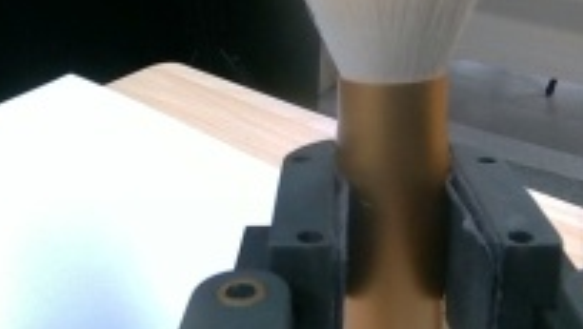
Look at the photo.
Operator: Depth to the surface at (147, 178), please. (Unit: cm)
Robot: Around 41.8 cm
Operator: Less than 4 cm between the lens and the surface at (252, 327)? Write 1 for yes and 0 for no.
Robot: 0
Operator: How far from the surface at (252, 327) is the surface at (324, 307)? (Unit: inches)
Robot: Around 0.5 in
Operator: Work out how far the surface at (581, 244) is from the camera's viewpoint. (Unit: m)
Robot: Around 0.340 m
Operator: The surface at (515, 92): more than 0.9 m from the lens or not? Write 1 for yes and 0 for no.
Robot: 1
